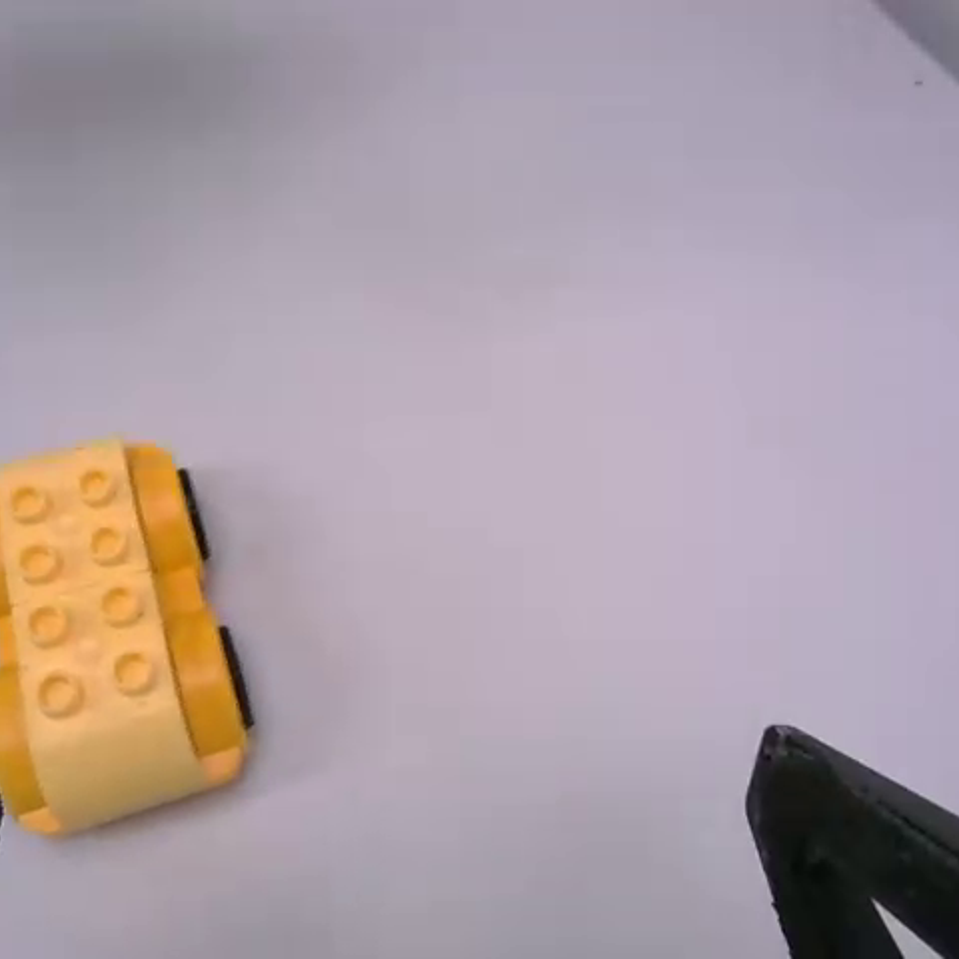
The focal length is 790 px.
[request] For this frame, decide whether the end effector is aligned with the black wheel seen at column 184, row 474 to within 0.02 meters. (yes/no)
[reply] No
[request] What is the depth value of the pale yellow block seen at column 68, row 508 (metres)?
[reply] It's about 0.189 meters away.
[request] In which direction and by how much should the end effector translate sideways to align with the pale yellow block seen at column 68, row 508 (metres)?
[reply] That's 0.073 meters left.
